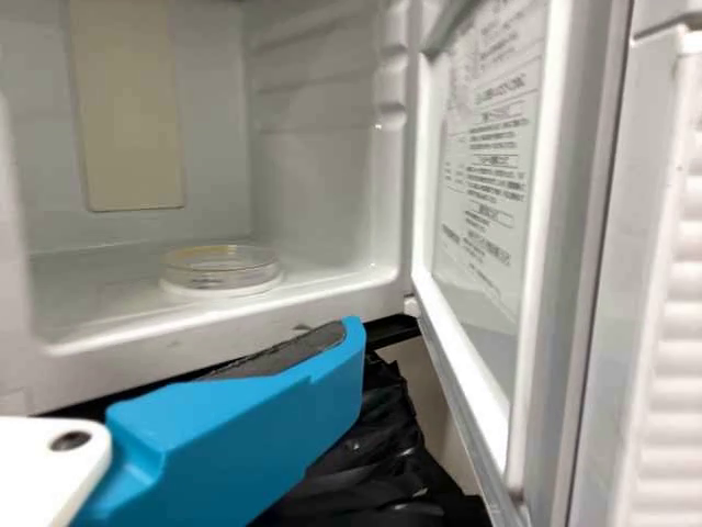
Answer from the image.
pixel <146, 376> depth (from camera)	29.3cm.
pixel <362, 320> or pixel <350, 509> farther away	Pixel <362, 320>.
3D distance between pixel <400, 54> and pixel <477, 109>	16.3cm.
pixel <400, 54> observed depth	38.7cm.
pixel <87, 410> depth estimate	27.7cm.
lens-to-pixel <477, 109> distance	25.0cm.
